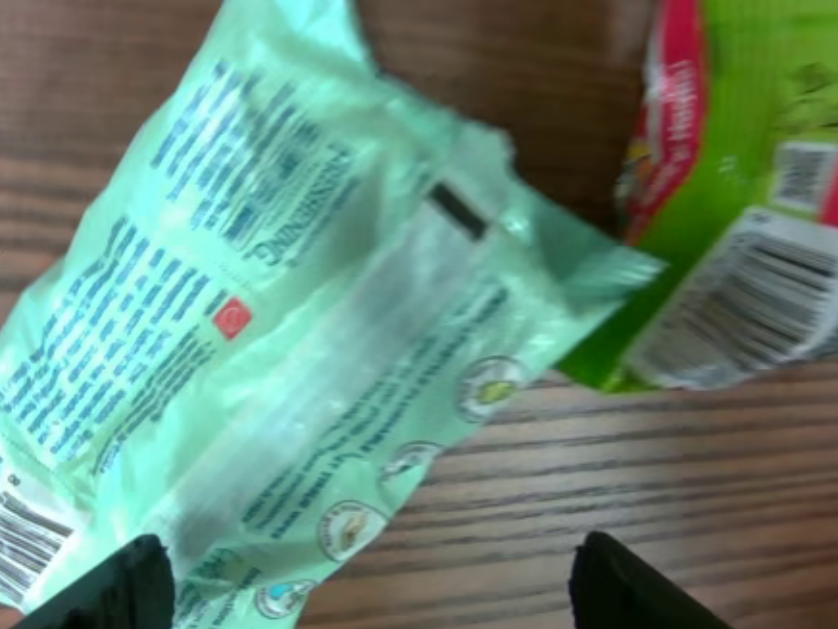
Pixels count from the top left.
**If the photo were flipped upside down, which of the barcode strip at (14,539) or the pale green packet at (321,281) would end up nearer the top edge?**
The barcode strip

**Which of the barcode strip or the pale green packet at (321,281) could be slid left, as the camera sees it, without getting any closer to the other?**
The barcode strip

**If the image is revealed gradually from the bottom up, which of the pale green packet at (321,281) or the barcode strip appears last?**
The pale green packet

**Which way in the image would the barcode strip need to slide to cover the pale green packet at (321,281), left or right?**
Right

